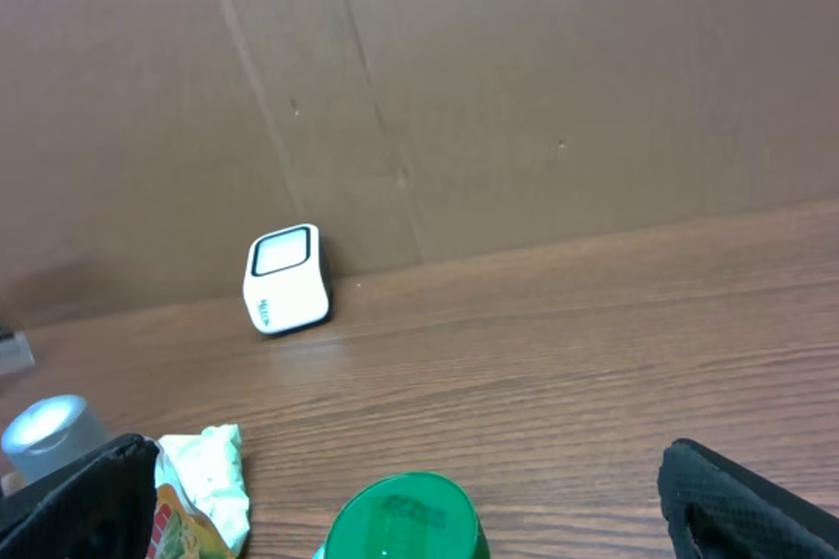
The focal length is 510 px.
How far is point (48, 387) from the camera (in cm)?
61.9
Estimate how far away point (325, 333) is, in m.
0.560
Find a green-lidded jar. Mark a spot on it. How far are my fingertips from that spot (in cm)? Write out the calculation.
Where the fingertips would meet: at (418, 462), depth ≈ 9.5 cm
Green-lidded jar: at (409, 519), depth ≈ 20.9 cm
Forward = object depth - fingertip depth = 20.9 - 9.5 = 11.4 cm
Right of the fingertips ≈ -0.4 cm
Down from the fingertips ≈ 6.6 cm
Straight-line distance = sqrt(forward^2 + right^2 + down^2) = sqrt(11.4^2 + (-0.4)^2 + 6.6^2) = 13.2 cm
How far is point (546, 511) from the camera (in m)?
0.289
